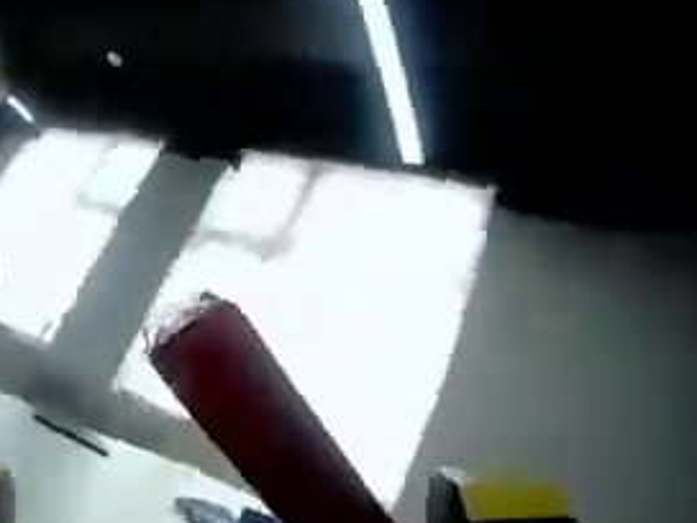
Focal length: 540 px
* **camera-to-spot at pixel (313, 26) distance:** 279 cm.
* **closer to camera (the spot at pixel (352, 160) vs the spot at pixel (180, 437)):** The spot at pixel (180, 437).
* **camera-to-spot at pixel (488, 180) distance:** 309 cm.
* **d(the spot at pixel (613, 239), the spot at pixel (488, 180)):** 82 cm.
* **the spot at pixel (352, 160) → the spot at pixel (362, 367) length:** 136 cm.
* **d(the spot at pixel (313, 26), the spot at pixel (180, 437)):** 236 cm.
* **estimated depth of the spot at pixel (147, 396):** 289 cm.
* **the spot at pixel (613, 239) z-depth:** 269 cm.
